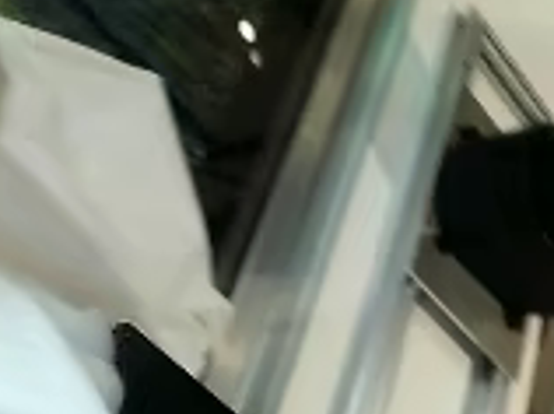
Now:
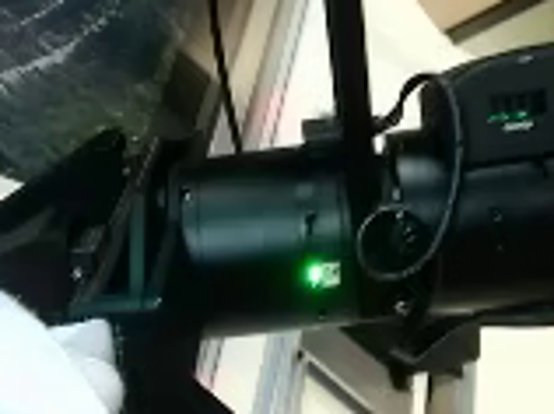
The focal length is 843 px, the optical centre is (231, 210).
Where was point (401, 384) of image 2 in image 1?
[515, 324]
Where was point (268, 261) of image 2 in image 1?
moved
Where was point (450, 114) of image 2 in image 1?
moved
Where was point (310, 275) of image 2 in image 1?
moved
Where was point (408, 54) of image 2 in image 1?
out of view
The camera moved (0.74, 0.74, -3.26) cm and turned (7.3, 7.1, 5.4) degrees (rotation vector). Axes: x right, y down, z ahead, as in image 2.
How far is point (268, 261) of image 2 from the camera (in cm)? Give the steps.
Match in image 1: it moved, so can't triangulate
Depth ≈ 23.9 cm
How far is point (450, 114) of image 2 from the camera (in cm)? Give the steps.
Match in image 1: it moved, so can't triangulate
Depth ≈ 22.9 cm
